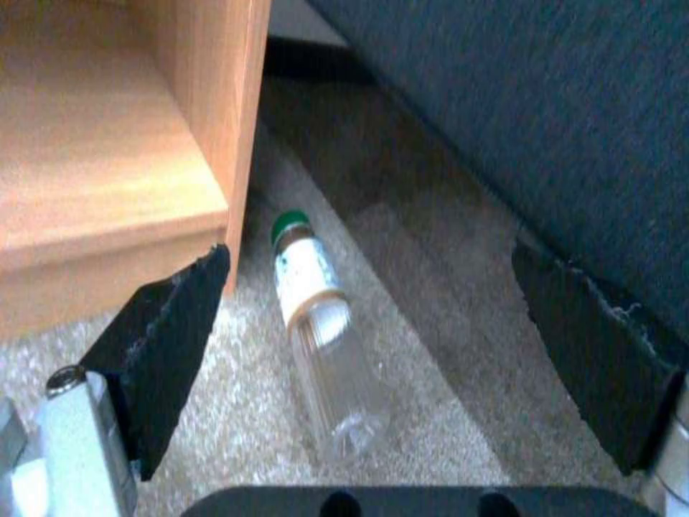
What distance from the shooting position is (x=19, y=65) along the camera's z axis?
31.0cm

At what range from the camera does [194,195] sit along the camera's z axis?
0.274 m

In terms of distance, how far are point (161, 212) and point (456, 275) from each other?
1.046ft

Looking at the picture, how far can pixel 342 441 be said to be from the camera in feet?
0.767

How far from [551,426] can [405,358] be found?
0.150m

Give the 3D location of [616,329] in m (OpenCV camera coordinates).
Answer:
(0.064, 0.012, 0.082)

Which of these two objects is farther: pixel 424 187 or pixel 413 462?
pixel 424 187

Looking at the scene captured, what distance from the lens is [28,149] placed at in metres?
0.256

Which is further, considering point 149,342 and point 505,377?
point 505,377

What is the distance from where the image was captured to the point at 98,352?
7.5cm

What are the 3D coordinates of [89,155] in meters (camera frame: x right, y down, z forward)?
(-0.196, -0.060, 0.269)

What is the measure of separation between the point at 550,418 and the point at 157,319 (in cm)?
36.9

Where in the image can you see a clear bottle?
[319,324]

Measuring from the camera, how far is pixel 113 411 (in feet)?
0.229

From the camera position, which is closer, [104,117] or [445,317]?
[104,117]

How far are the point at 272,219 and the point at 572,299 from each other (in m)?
0.312

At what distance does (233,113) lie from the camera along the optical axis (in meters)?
0.253

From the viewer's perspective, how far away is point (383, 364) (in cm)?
31.2
